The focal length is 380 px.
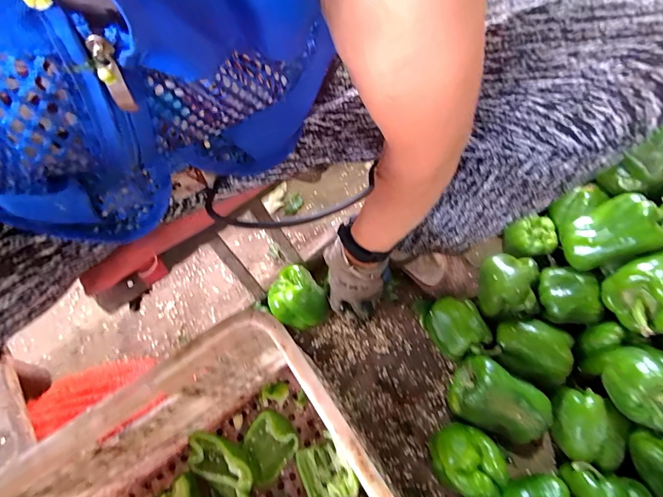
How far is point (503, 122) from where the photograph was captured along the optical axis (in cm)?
31.9

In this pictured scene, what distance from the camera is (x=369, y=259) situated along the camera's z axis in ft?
1.473

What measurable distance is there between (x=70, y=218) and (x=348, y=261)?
12.25 inches

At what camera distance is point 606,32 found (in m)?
0.261

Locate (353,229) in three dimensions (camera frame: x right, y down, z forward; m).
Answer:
(0.026, -0.023, 0.450)

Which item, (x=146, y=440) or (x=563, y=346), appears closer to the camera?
(x=146, y=440)

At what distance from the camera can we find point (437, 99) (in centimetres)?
23.1

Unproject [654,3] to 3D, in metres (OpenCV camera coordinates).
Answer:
(0.224, -0.170, 0.253)

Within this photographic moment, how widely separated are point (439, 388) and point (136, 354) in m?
0.490

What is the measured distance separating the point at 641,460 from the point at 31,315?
0.648 metres

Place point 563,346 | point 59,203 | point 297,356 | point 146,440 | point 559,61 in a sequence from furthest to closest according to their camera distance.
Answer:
point 563,346 > point 146,440 > point 297,356 > point 559,61 > point 59,203

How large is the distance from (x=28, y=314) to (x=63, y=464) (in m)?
0.158

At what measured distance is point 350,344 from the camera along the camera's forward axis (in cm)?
62.7

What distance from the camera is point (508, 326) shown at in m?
0.552

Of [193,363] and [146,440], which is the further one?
[146,440]

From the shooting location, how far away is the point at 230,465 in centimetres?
52.2

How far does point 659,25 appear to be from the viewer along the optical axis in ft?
0.823

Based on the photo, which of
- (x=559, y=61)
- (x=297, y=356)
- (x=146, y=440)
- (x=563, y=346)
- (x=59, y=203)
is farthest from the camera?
(x=563, y=346)

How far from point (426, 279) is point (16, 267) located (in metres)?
0.495

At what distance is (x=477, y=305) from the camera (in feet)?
1.911

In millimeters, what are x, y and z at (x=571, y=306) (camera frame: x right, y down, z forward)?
(346, 82, 547)

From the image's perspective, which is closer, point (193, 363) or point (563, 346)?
point (193, 363)

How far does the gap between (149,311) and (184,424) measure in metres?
0.245
